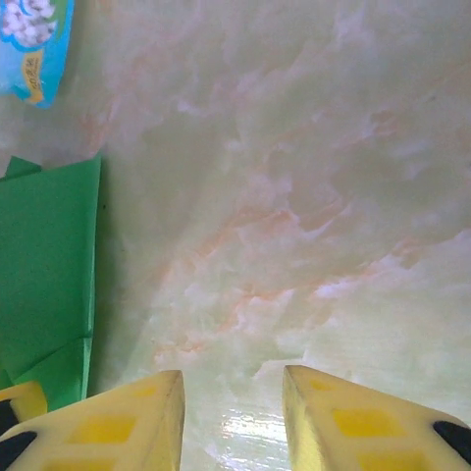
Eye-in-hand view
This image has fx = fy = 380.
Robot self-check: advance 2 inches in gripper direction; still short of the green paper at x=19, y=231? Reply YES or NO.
YES
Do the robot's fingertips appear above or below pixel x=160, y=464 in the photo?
above
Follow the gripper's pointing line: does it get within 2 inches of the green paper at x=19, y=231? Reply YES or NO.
NO
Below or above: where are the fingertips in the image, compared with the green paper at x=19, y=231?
below
